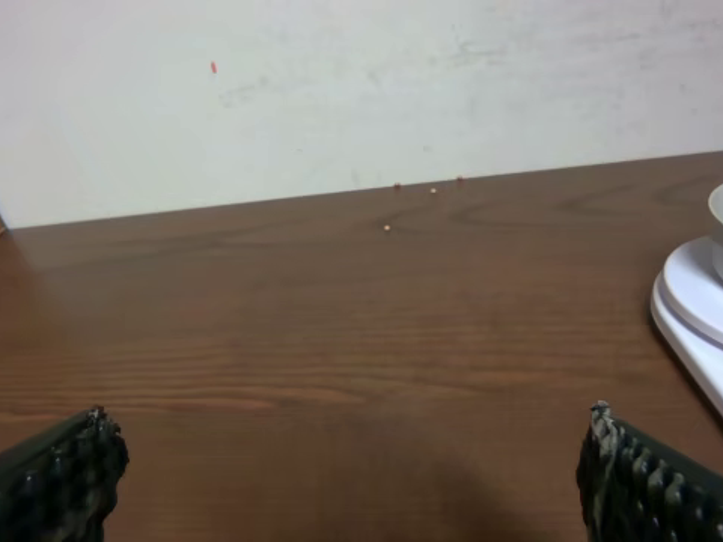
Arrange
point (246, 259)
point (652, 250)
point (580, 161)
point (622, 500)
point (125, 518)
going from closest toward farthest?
point (622, 500) → point (125, 518) → point (652, 250) → point (246, 259) → point (580, 161)

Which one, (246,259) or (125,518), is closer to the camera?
(125,518)

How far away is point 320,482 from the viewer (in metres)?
0.266

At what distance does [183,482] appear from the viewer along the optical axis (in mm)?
277

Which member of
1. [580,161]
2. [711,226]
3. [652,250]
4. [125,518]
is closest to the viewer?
[125,518]

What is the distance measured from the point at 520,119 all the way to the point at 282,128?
274 mm

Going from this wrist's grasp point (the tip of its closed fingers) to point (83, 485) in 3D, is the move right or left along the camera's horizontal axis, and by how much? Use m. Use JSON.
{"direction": "left", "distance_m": 0.047}

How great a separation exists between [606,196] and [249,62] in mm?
408

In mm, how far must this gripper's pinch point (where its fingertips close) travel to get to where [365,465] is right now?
192

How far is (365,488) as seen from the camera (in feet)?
0.854

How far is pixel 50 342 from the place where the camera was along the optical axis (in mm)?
413

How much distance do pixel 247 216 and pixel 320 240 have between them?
0.123 m

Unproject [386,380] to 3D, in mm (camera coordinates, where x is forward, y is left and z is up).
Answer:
(327, -16, -73)

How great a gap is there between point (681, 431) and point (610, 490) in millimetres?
224

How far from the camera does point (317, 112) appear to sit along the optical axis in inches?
22.08

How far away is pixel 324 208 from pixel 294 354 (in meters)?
0.255

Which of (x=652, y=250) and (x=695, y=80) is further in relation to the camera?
(x=695, y=80)

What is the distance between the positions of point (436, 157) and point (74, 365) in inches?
16.97

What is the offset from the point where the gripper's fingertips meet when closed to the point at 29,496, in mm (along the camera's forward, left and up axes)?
(-23, 47, 0)

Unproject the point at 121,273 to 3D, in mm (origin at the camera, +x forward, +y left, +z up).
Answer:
(505, 251, -2)

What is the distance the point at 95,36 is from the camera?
52.5cm

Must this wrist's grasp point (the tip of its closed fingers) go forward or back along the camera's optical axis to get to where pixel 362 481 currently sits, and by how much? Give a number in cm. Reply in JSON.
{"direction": "forward", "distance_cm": 16.9}

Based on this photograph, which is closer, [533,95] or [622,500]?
[622,500]

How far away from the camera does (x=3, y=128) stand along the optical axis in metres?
0.582

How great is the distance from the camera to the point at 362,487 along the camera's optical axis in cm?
26.1

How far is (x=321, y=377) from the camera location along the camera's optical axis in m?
0.336

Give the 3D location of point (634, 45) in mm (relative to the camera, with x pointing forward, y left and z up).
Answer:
(516, -289, 238)
